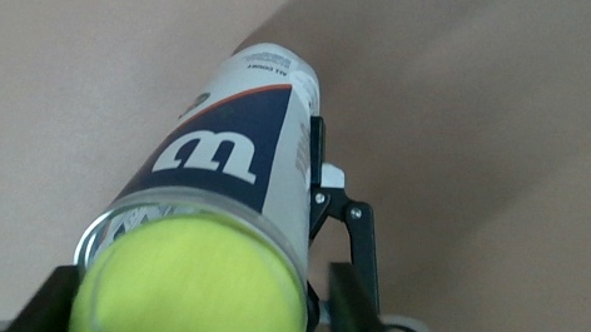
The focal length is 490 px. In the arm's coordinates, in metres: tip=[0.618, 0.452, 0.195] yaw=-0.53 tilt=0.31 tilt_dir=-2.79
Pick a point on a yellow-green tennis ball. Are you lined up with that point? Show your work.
Yellow-green tennis ball: at (190, 312)
Going straight down, the gripper lands at: (274, 90)
Error right in the image: about 0.008 m (as if seen from straight overhead; perspective puts the point's pixel left of the landing spot)
Error up in the image: about 0.024 m (as if seen from straight overhead; perspective puts the point's pixel below the landing spot)
Image right, in the arm's axes = (cos(yaw), sin(yaw)) = (cos(-0.53), sin(-0.53)) = (0.863, -0.506)
Image up, in the arm's axes = (-sin(yaw), cos(yaw)) = (0.506, 0.863)
Move = error right * image right + error up * image up = 0.008 * (0.863, -0.506) + 0.024 * (0.506, 0.863) = (0.019, 0.017) m
Target = tip + move = (0.618, 0.452) + (0.019, 0.017) = (0.637, 0.469) m
Distance to move = sqrt(0.019^2 + 0.017^2) = 0.025 m
Lined up (within 0.02 m)? 0.025 >= 0.02, so no
